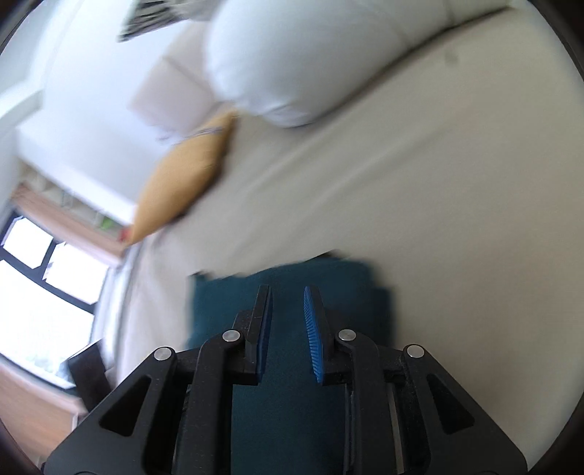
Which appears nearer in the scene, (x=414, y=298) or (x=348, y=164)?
(x=414, y=298)

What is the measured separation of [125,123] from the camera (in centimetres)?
132.1

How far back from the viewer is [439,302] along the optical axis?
118mm

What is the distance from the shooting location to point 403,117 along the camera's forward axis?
0.194 metres

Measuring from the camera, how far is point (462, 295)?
0.108 m

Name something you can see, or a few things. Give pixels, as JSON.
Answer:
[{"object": "window", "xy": [39, 277]}, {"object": "sweater", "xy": [292, 346]}]

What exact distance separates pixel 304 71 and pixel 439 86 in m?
0.156

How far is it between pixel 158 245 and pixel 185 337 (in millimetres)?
472

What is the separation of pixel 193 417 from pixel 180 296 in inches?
15.28

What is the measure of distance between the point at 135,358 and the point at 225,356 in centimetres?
63.0

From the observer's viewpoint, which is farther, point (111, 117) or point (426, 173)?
point (111, 117)

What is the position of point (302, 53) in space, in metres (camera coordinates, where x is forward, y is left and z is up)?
(0.178, -0.018, 0.188)

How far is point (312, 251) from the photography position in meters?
0.216

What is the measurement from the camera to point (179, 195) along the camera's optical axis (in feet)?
1.540

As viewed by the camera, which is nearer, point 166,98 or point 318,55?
point 318,55

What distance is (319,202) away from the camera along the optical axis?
0.235 meters

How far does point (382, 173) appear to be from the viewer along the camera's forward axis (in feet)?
0.628

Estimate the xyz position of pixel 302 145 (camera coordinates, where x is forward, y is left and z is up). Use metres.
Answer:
(0.309, -0.024, 0.130)
